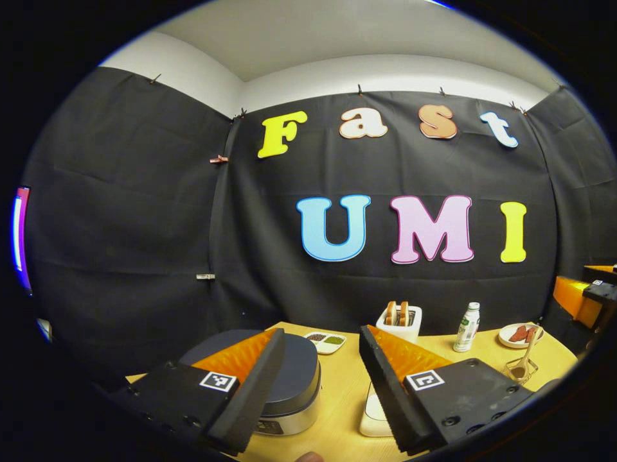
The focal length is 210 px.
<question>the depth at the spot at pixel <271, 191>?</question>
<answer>That's 99.0 cm.</answer>
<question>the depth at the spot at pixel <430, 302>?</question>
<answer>That's 69.0 cm.</answer>
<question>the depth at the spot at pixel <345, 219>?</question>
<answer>That's 84.9 cm.</answer>
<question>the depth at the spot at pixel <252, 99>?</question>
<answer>That's 123.9 cm.</answer>
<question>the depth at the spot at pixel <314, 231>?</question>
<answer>That's 87.9 cm.</answer>
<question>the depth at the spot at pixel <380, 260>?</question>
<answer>That's 78.8 cm.</answer>
